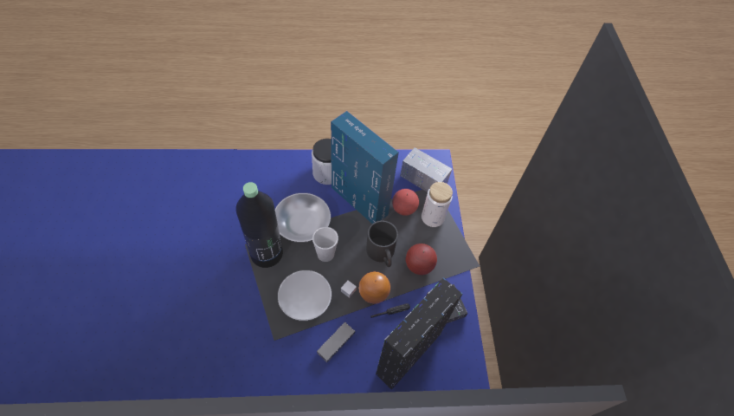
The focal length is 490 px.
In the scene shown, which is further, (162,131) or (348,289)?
(162,131)

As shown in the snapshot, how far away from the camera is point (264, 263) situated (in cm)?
129.9

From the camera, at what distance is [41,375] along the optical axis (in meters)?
1.148

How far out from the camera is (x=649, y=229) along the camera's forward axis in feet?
3.407

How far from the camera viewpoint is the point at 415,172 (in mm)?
1447

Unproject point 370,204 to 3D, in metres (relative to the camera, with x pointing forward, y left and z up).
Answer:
(1.342, -0.011, 0.011)

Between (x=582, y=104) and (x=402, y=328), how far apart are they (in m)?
0.792

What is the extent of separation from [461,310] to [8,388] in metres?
1.081

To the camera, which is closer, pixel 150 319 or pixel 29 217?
pixel 150 319

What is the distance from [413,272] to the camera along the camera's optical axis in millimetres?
1312

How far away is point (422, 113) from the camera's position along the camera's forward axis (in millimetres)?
2736

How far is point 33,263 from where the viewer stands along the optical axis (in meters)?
1.296

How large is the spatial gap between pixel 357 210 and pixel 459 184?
1.176 meters

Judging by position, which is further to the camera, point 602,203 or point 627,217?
point 602,203

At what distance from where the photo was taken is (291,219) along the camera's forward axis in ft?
4.603

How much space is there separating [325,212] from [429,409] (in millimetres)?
818

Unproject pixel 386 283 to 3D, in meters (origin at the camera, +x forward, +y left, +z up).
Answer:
(1.246, -0.049, -0.191)
